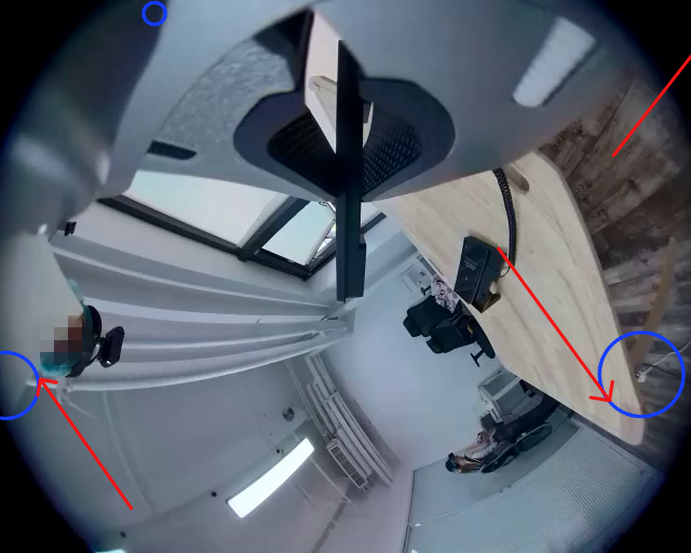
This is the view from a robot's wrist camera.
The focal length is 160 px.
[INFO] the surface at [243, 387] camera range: 179cm
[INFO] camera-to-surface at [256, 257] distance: 136cm
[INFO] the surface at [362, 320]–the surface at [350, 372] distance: 99cm
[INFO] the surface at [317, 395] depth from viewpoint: 233cm
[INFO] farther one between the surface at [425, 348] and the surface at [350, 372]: the surface at [350, 372]
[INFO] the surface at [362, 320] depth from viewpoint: 286cm
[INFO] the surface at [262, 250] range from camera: 137cm
